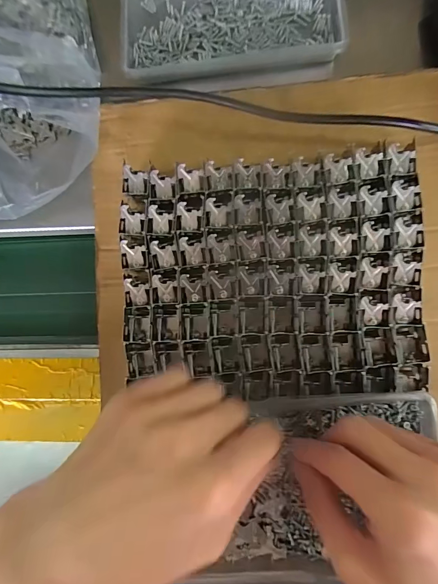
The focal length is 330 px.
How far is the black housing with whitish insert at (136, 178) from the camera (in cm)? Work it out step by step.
Endpoints: (130, 166), (130, 194)
Actual size ≈ 2.4 cm
Size in pixels = 194 - 166 = 28 px
Depth = focal length × actual size / size in pixels = 330 × 2.4 / 28 = 28.3 cm
